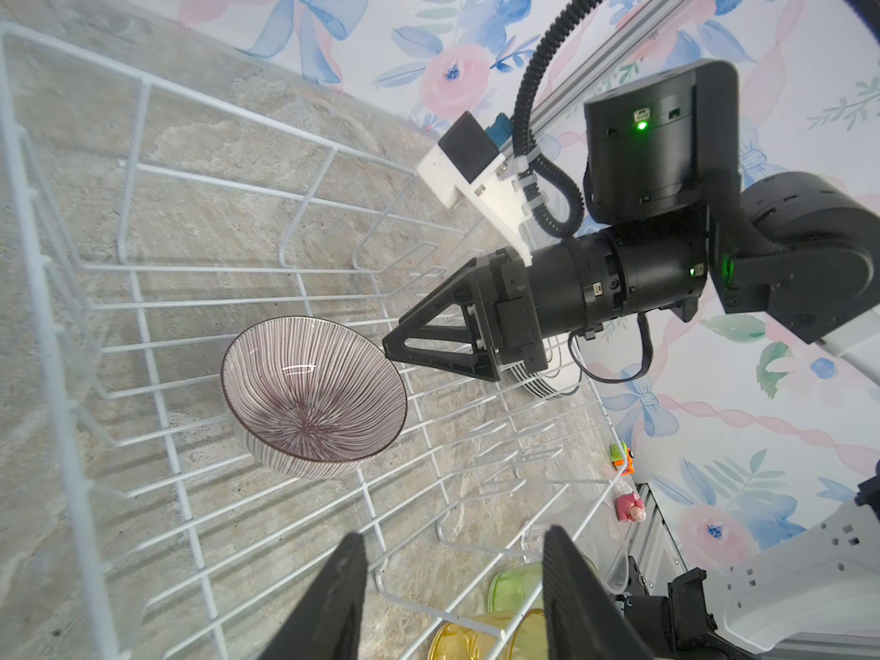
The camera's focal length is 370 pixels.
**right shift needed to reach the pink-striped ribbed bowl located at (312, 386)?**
No.

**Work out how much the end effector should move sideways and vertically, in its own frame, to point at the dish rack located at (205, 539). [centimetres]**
14.7 left / 11.7 down

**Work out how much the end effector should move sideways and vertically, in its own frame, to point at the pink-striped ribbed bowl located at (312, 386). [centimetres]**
9.5 left / 6.0 down

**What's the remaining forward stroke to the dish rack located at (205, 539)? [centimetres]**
9.2

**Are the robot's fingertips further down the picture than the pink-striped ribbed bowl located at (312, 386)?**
Yes.

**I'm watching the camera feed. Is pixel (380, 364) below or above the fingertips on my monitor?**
Above.

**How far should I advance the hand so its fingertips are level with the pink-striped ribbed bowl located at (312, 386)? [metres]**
0.163

